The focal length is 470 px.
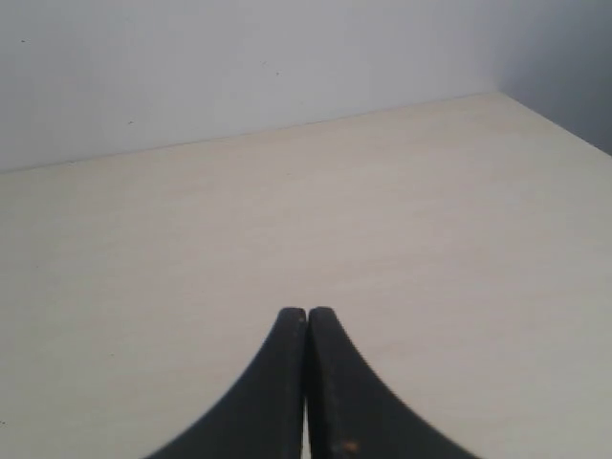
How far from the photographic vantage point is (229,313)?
0.385 meters

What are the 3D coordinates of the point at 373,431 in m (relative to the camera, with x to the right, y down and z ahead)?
(0.010, 0.031, 0.067)

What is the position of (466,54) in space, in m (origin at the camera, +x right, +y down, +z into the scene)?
(0.228, -0.221, 0.670)

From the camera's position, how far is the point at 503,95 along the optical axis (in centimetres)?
71.5

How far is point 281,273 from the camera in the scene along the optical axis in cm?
42.0

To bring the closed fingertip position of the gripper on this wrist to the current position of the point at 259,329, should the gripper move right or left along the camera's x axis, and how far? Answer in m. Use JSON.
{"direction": "left", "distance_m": 0.034}

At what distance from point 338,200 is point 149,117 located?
0.296 m

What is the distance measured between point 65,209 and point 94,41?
0.664 feet

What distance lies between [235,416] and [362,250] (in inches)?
14.63

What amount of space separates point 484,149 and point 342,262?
0.889 ft

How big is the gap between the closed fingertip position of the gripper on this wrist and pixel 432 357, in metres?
0.242

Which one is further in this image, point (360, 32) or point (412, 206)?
point (360, 32)

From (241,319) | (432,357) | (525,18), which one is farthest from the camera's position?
(525,18)

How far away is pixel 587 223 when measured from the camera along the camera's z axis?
1.463 feet

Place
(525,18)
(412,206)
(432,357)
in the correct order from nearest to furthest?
(432,357) < (412,206) < (525,18)

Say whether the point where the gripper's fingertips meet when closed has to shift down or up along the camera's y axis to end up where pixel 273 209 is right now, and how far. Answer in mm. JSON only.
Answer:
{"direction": "up", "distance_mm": 34}

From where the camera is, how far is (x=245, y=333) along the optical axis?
0.367 metres

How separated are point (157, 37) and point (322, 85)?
22.2 cm

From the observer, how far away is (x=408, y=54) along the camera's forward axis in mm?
653

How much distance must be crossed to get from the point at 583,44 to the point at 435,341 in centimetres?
58.2

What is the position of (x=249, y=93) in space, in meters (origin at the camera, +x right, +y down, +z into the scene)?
(-0.075, -0.161, 0.641)

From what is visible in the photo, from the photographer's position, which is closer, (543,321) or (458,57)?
(543,321)

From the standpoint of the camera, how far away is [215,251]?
45.5cm

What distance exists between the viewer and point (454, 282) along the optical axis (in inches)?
15.43

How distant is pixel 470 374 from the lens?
320 millimetres

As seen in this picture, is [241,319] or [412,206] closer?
[241,319]

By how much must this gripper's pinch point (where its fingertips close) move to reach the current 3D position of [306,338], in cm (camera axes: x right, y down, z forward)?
(0.1, -0.5, -2.1)
